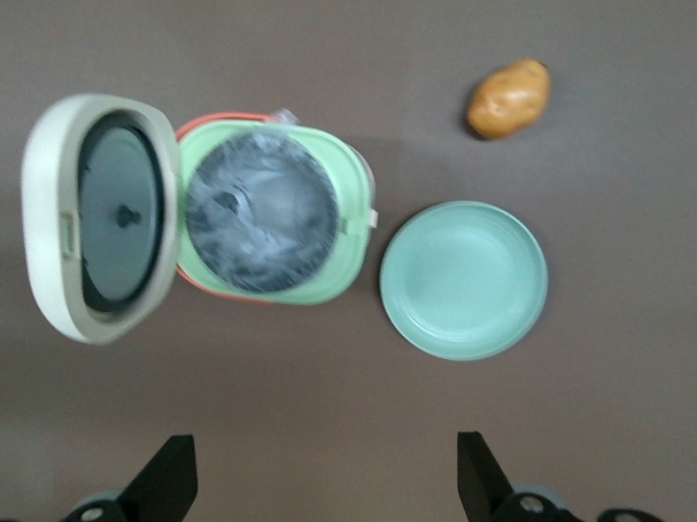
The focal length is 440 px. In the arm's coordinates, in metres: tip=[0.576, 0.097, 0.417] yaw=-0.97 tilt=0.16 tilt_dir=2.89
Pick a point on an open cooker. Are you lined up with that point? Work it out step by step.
Open cooker: at (332, 171)
Spot straight below the gripper: (392, 242)
Gap right in the picture ≈ -0.042 m
Gap up in the picture ≈ 0.087 m
Picture right, in the arm's axes = (cos(yaw), sin(yaw)) = (cos(-0.97), sin(-0.97)) = (0.565, -0.825)
Picture up, in the arm's axes = (-sin(yaw), cos(yaw)) = (0.825, 0.565)
Move = gap right × picture right + gap up × picture up = -0.042 × (0.565, -0.825) + 0.087 × (0.825, 0.565) = (0.048, 0.084) m
Target = tip + move = (0.576, 0.097) + (0.048, 0.084) = (0.624, 0.181) m
Length of the move = √(0.048² + 0.084²) = 0.097 m
Lined up (within 0.02 m)? 0.097 ≥ 0.02, so no
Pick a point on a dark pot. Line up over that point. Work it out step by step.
Dark pot: at (263, 215)
Spot straight below the gripper: (392, 242)
Gap right in the picture ≈ -0.102 m
Gap up in the picture ≈ 0.052 m
Picture right, in the arm's axes = (cos(yaw), sin(yaw)) = (cos(-0.97), sin(-0.97)) = (0.565, -0.825)
Picture up, in the arm's axes = (-sin(yaw), cos(yaw)) = (0.825, 0.565)
Move = gap right × picture right + gap up × picture up = -0.102 × (0.565, -0.825) + 0.052 × (0.825, 0.565) = (-0.015, 0.114) m
Target = tip + move = (0.576, 0.097) + (-0.015, 0.114) = (0.561, 0.211) m
Length of the move = √((-0.015)² + 0.114²) = 0.115 m
Lined up before the move (within 0.02 m)? 0.115 ≥ 0.02, so no
